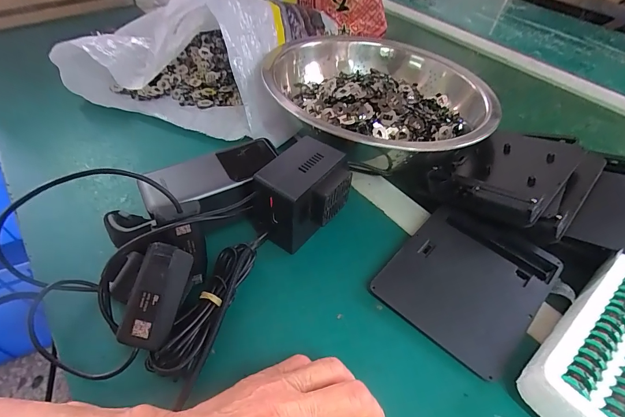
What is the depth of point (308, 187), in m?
0.27
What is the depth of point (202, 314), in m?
0.25
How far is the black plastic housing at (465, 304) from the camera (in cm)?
28.7
